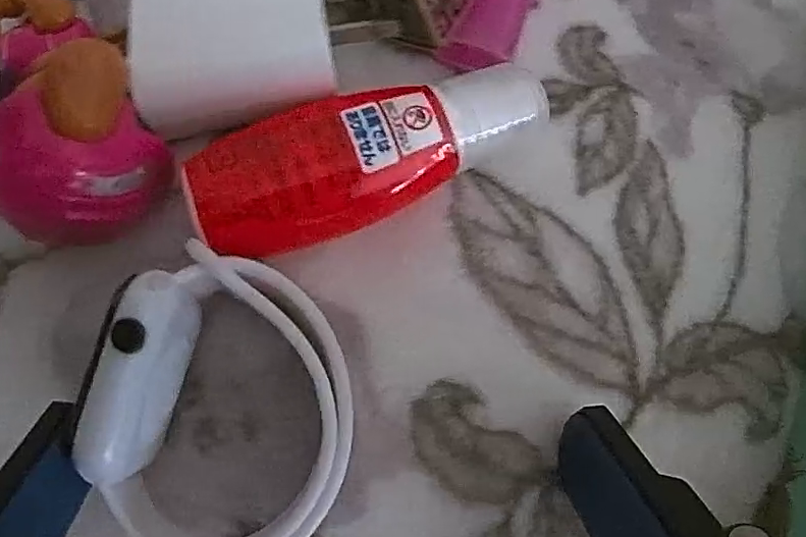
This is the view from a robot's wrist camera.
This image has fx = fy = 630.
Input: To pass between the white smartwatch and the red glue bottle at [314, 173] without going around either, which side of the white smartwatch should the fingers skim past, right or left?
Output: right
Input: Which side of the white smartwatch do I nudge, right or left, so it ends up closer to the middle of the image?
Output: left
